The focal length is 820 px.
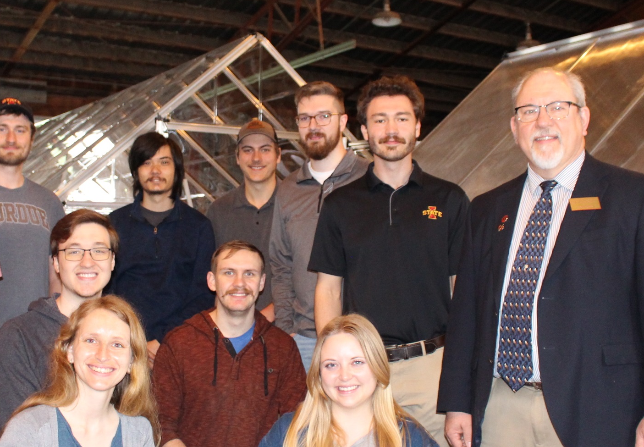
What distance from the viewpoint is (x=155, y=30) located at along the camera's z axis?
1446 centimetres

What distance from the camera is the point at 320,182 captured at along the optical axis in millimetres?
3892

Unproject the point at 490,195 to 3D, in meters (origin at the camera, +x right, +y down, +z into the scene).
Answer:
(0.60, -0.10, 2.91)

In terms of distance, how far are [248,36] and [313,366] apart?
5.15 metres

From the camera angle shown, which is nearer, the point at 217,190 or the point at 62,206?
the point at 62,206

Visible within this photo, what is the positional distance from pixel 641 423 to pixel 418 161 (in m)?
2.99

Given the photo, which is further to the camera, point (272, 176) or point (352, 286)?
point (272, 176)

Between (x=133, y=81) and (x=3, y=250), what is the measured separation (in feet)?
41.8

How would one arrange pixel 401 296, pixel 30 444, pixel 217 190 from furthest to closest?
1. pixel 217 190
2. pixel 401 296
3. pixel 30 444

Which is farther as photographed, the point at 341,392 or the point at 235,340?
the point at 235,340

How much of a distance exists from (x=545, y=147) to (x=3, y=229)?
2.34 meters

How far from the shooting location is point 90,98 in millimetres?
16093

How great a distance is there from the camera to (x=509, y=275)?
2.72 meters

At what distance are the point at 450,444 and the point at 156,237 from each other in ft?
6.01

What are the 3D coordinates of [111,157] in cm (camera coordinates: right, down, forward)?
(-165, -52, 645)

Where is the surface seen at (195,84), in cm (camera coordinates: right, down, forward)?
(-106, -116, 692)

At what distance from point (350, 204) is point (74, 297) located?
1.13 meters

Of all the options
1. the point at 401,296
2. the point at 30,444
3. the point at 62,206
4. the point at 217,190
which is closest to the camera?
the point at 30,444

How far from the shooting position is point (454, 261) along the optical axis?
3192mm

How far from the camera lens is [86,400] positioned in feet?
8.51

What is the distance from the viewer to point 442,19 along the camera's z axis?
15.1m

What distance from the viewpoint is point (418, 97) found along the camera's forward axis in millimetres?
3313

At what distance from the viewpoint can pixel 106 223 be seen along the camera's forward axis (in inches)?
126
